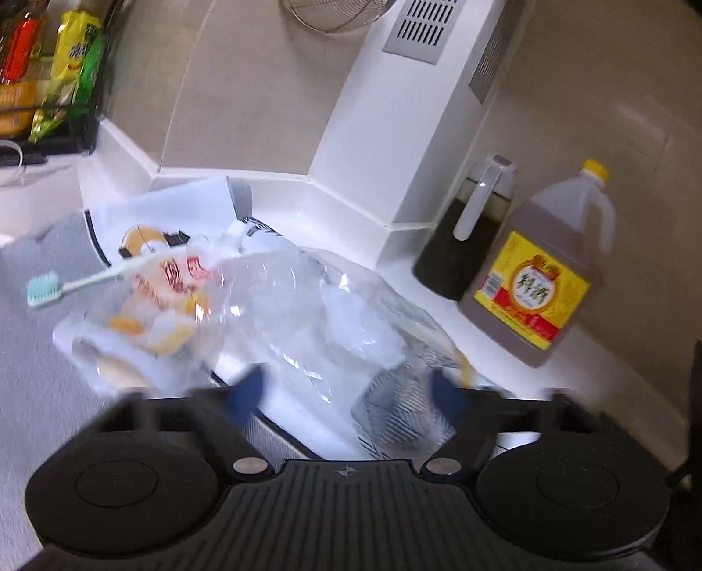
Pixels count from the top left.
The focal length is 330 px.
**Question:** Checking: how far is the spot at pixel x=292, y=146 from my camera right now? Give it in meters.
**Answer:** Roughly 0.385 meters.

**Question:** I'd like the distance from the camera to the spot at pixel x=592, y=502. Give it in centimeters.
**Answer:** Roughly 3.6 centimeters.

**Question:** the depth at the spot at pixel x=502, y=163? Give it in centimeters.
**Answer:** Roughly 35.5 centimeters.

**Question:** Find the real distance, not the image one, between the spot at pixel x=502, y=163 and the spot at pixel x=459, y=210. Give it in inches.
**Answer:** Roughly 3.4 inches.

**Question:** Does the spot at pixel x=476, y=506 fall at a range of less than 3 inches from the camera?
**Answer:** Yes.

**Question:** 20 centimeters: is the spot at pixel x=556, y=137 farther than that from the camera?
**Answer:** Yes.

